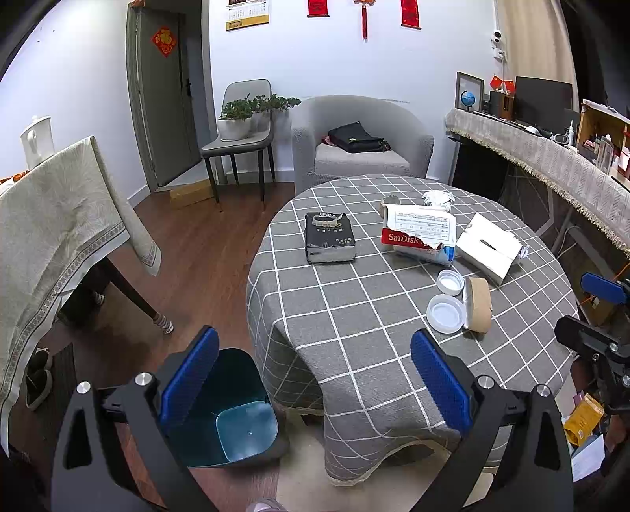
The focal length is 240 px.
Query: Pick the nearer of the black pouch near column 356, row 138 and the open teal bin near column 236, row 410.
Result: The open teal bin
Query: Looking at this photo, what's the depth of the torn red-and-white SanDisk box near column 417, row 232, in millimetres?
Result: 225 millimetres
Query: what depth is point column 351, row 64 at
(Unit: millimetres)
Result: 1206 millimetres
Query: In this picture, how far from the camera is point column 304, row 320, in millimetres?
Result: 208 millimetres
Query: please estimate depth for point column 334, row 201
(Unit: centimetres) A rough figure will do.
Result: 39 centimetres
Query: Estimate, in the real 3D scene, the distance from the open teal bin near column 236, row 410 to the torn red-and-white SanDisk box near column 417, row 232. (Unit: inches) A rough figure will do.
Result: 26 inches
